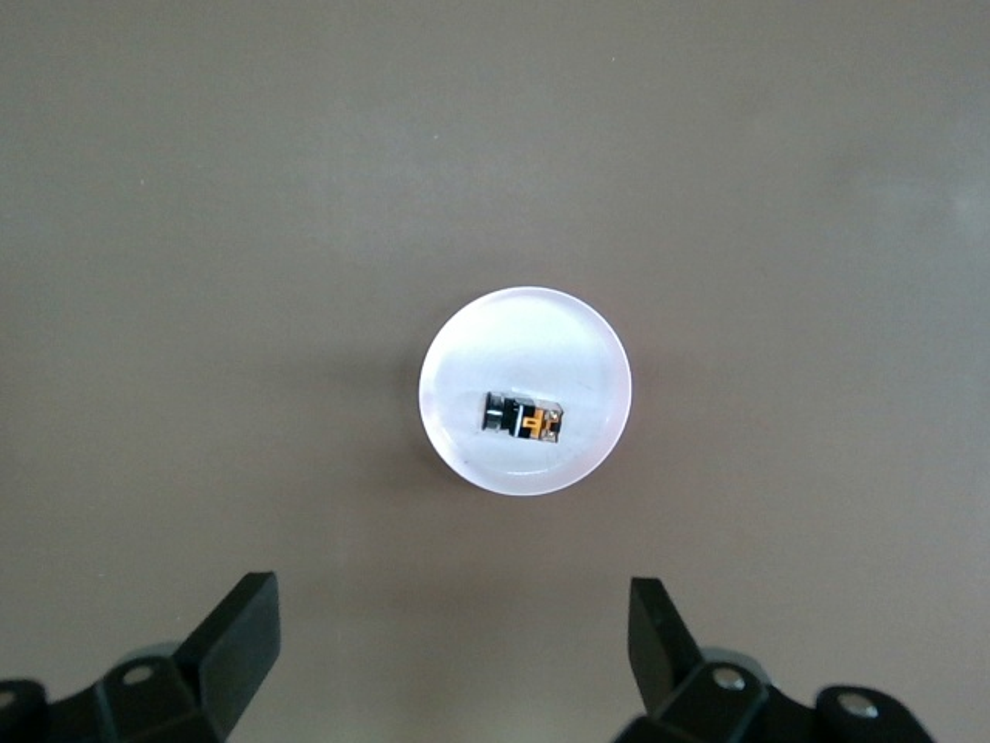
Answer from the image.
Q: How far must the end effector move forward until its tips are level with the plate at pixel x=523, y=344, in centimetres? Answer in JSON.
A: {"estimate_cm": 37.0}
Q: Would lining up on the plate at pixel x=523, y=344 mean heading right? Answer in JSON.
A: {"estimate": true}
